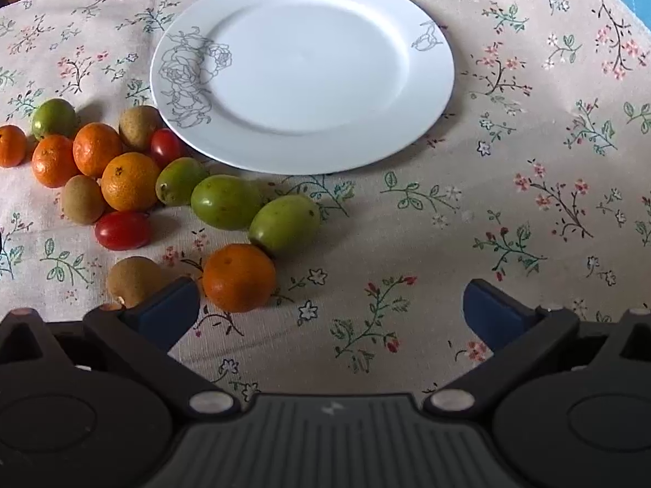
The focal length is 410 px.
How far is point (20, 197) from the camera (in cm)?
21.5
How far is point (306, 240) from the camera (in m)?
0.195
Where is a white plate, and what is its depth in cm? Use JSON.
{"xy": [286, 72], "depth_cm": 26.9}
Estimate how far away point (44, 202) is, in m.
0.214
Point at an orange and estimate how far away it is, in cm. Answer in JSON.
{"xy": [240, 273], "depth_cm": 17.4}
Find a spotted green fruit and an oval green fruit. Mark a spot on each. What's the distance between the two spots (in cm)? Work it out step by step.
Spotted green fruit: at (179, 179), depth ~ 20.2 cm
Oval green fruit: at (225, 201), depth ~ 19.6 cm
Gap in the image plane ~ 2.9 cm
Depth gap = 20.2 - 19.6 = 0.6 cm
Distance = sqrt(gap in the image plane**2 + depth gap**2) = sqrt(2.9**2 + 0.6**2) = 3.0 cm
